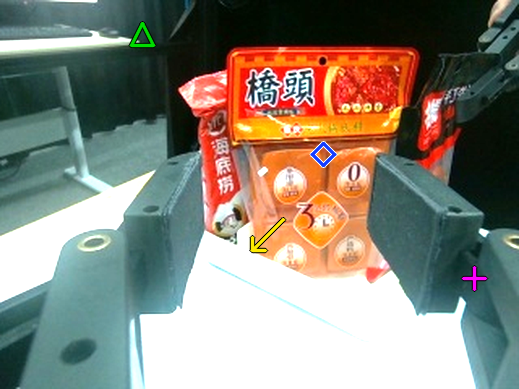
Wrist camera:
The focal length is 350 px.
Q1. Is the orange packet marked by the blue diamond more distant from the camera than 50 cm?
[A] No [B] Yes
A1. [A] No

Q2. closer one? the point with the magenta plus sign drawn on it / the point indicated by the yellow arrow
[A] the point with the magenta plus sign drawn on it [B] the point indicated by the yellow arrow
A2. [A] the point with the magenta plus sign drawn on it

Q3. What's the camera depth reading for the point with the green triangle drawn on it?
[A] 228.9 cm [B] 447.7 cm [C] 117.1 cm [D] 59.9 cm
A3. [A] 228.9 cm

